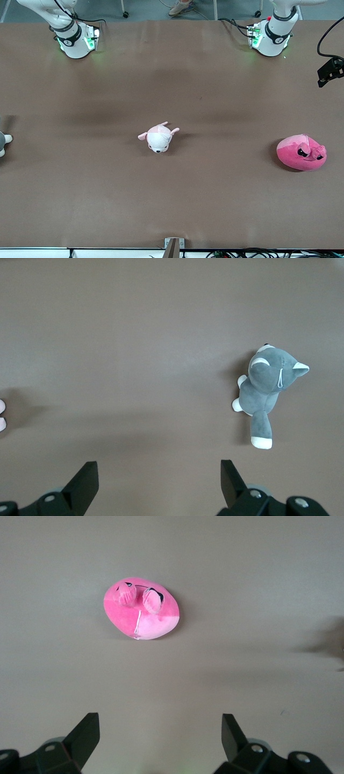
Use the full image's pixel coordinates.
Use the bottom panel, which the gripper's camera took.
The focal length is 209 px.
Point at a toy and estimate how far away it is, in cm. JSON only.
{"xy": [141, 609], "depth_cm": 45.8}
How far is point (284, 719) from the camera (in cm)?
63.1
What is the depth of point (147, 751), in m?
0.664
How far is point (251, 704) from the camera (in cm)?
62.8
